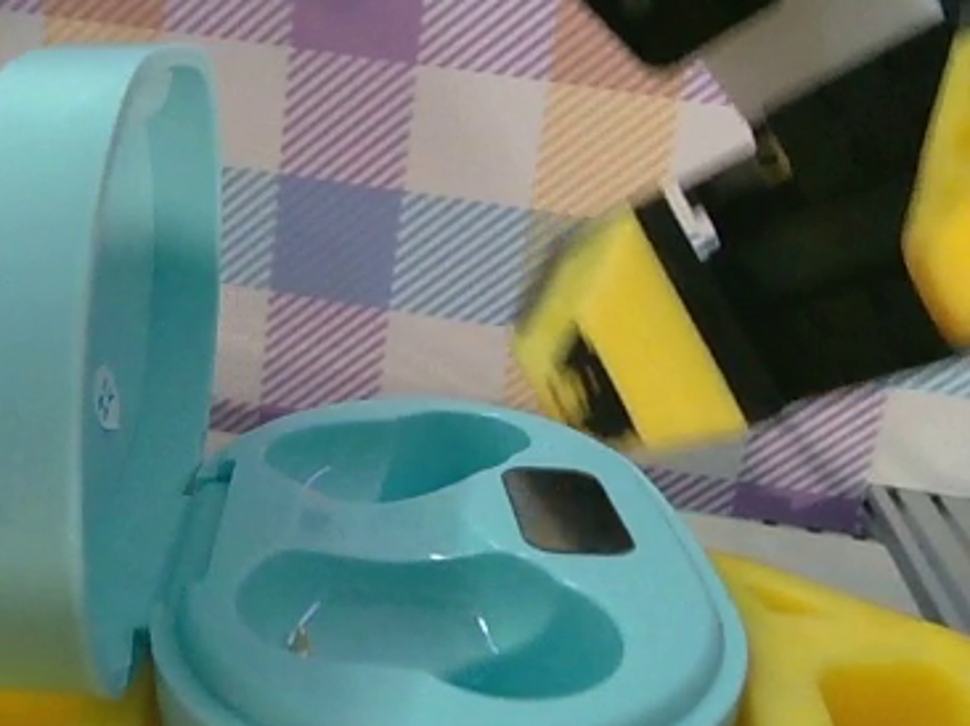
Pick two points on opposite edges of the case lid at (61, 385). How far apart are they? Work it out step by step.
Actual size ≈ 3.8 cm
Opposite edges: (35, 686), (91, 47)
Apparent size = √((91 − 35)² + (686 − 47)²) = 641 px
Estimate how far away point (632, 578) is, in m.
0.070
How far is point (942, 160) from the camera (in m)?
0.160
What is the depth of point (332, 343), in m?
0.758
